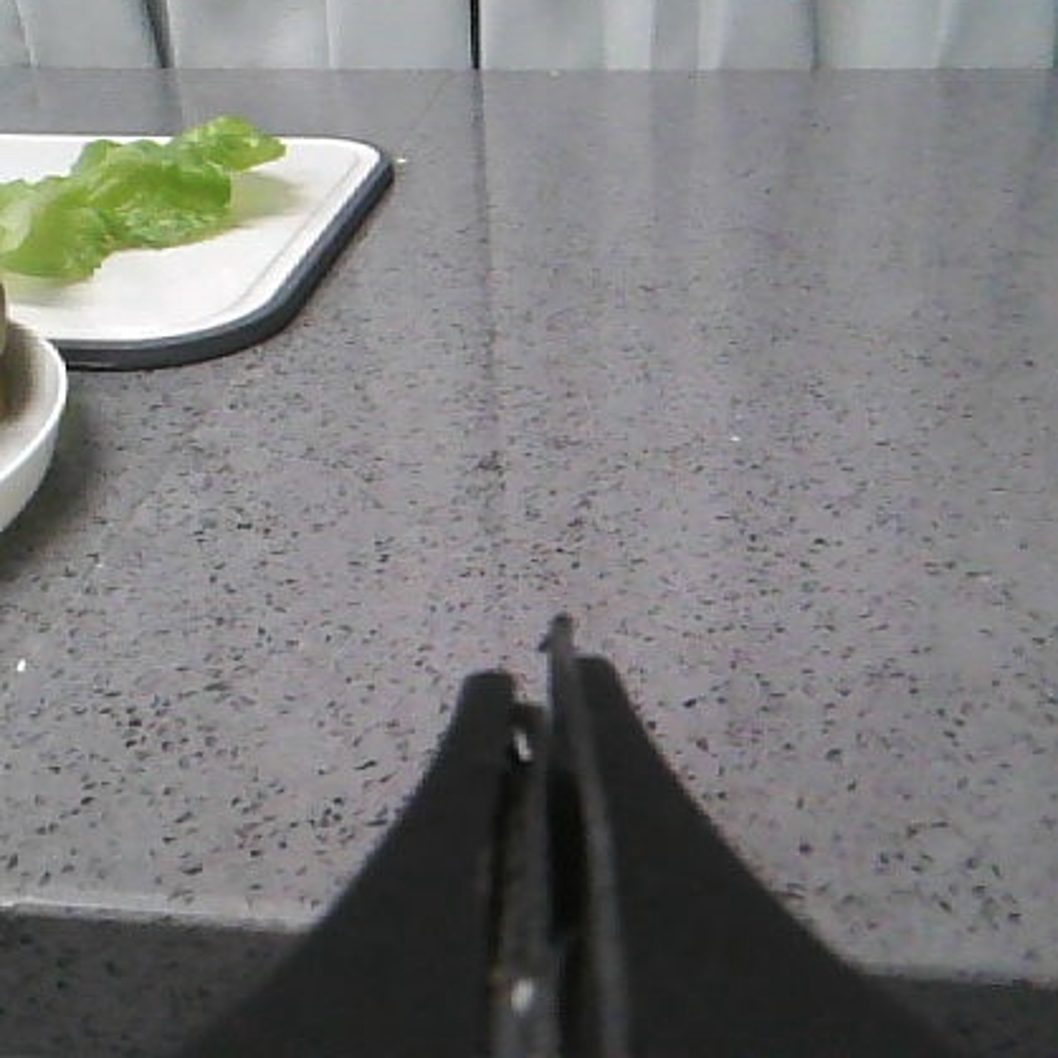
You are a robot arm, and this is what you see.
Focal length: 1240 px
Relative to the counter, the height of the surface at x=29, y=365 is 16 mm.
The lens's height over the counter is 161 mm.
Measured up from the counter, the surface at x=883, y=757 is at 0 mm.
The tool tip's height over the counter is 78 mm.
